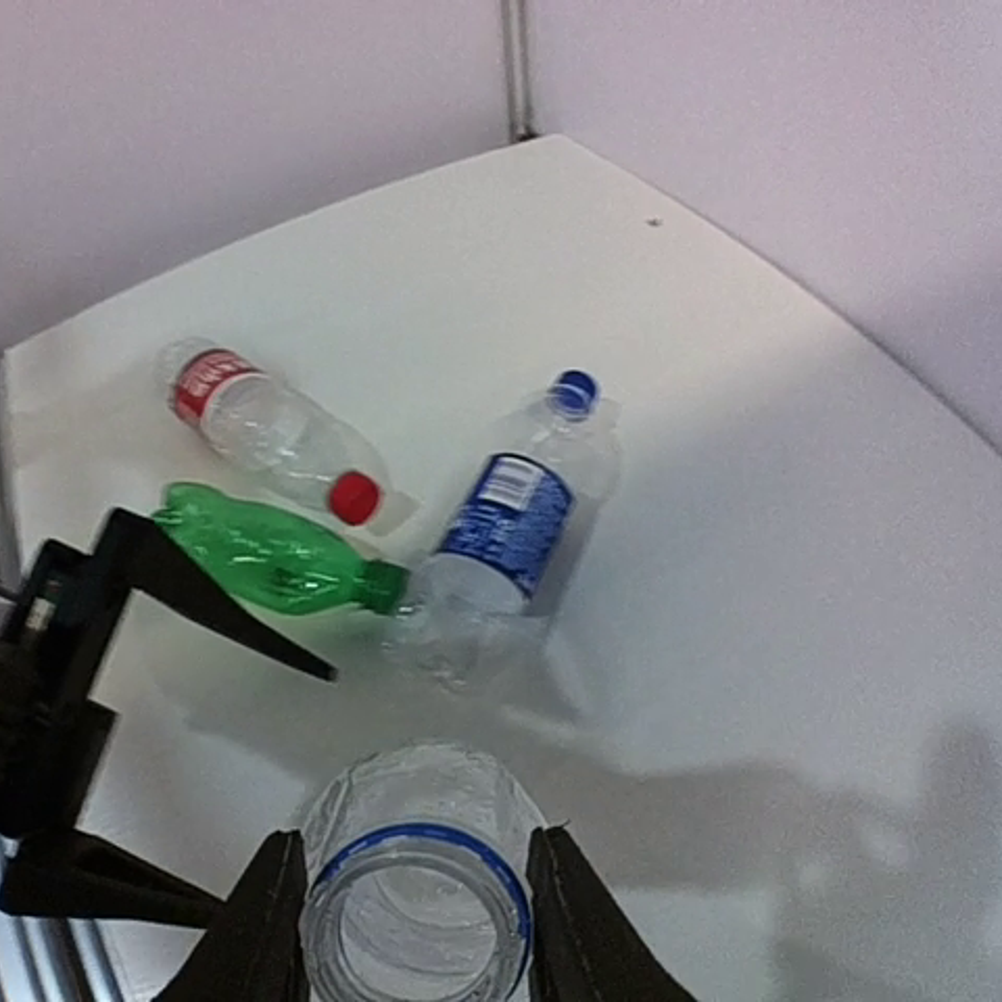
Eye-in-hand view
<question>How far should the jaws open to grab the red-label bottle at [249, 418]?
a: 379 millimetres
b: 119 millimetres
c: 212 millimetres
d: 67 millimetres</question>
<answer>d</answer>
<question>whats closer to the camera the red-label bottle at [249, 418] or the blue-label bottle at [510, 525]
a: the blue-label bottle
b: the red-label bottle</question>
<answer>a</answer>
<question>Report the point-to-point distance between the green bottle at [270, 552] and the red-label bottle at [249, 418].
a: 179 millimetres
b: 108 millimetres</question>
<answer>b</answer>
